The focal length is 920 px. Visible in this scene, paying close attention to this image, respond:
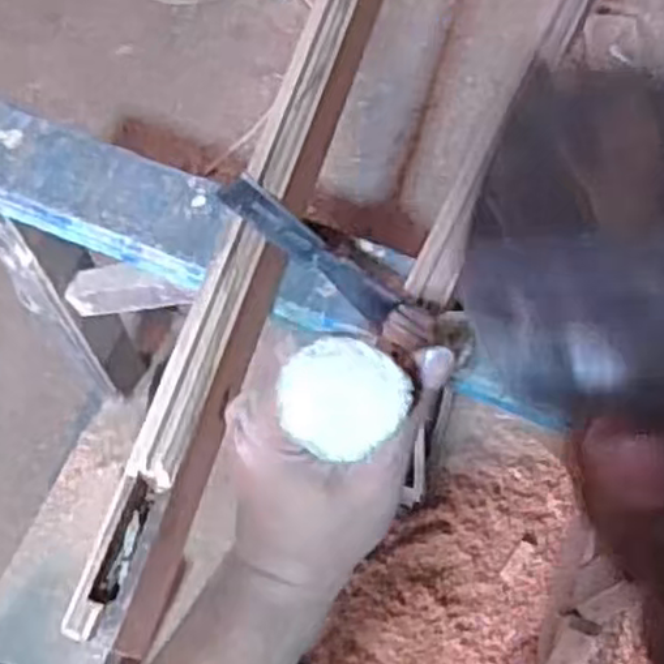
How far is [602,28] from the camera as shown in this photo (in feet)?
5.685

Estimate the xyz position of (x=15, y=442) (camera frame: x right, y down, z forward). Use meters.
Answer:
(-0.491, 0.173, 1.463)

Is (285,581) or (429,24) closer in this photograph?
(285,581)

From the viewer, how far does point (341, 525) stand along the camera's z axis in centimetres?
39.9

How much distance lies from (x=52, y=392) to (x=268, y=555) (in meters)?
1.139

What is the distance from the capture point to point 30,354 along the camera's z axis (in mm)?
1478

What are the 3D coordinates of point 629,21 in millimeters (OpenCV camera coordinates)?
(561, -585, 1699)

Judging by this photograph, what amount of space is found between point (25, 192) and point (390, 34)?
1.106 meters

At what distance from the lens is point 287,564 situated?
15.76 inches

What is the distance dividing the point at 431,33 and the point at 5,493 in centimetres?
109.0

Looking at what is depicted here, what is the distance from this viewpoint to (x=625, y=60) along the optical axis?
1665mm

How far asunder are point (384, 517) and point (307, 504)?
0.037 metres

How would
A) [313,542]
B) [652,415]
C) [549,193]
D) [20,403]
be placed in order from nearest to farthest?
[549,193]
[652,415]
[313,542]
[20,403]

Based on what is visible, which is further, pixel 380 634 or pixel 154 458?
pixel 380 634

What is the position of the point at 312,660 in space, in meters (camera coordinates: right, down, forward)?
(-0.027, 0.477, 1.335)

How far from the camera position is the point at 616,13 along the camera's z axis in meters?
1.711

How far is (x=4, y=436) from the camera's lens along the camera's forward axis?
147.1 cm

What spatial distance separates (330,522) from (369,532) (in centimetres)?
2.0

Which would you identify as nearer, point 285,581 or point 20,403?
point 285,581

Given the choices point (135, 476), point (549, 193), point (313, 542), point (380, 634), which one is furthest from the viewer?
point (380, 634)

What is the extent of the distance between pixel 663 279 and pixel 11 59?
1.628m

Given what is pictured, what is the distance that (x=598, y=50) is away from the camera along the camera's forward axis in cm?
171.6

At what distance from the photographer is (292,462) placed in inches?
15.26
